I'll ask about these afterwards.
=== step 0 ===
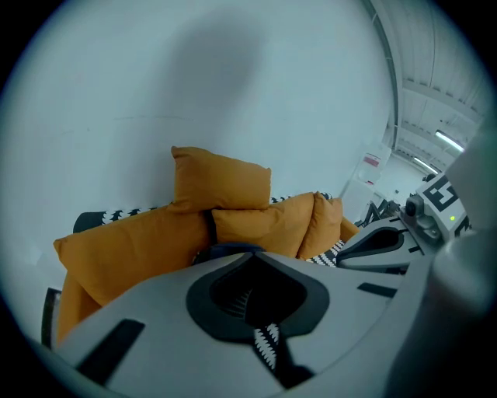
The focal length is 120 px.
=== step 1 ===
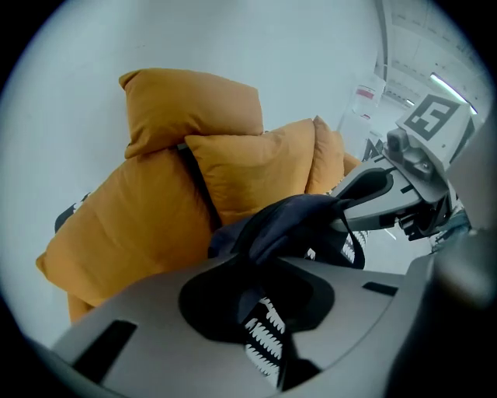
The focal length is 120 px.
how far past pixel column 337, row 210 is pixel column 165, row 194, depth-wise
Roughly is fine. The depth of pixel column 165, row 194 exceeds that of pixel column 337, row 210 by 0.09m.
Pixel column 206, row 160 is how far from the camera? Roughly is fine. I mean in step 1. Relative to the camera, pixel column 206, row 160 sits at a depth of 0.21m.
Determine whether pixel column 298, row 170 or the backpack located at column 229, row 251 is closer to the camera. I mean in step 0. Between pixel column 298, row 170 and the backpack located at column 229, row 251, the one closer to the camera is the backpack located at column 229, row 251.
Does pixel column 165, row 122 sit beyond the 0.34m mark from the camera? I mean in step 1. No
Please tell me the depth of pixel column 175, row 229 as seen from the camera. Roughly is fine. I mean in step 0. In camera coordinates, pixel column 175, row 229 has a depth of 0.28m.
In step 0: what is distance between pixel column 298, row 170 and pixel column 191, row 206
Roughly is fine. A string stretched from pixel column 298, row 170 to pixel column 191, row 206 would measure 0.55m.
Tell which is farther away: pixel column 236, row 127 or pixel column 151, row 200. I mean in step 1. Between pixel column 151, row 200 and pixel column 236, row 127, the one that lies farther from the camera is pixel column 236, row 127.
